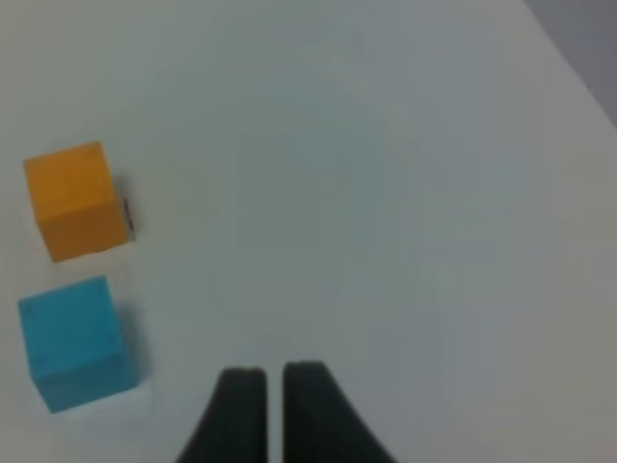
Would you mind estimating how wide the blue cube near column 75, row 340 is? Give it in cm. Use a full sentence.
The estimated width of the blue cube near column 75, row 340 is 4.2 centimetres.
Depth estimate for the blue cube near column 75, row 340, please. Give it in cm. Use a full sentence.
The distance between the lens and the blue cube near column 75, row 340 is 35.6 centimetres.
